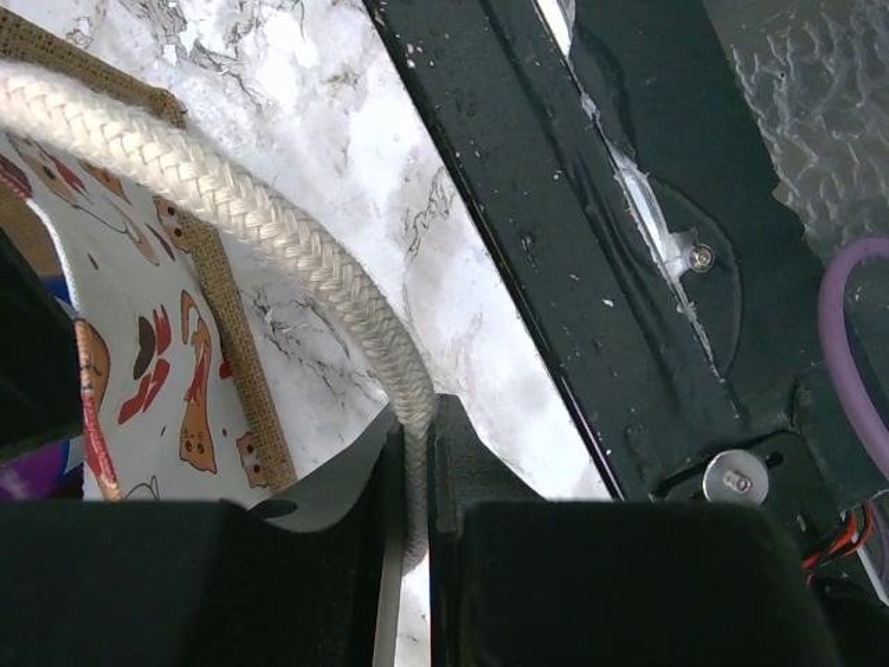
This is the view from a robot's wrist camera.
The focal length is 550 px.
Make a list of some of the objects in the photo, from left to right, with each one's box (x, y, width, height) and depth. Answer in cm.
black metal frame: [365, 0, 520, 509], 23.5 cm
clear bubble wrap: [706, 0, 183, 260], 23.2 cm

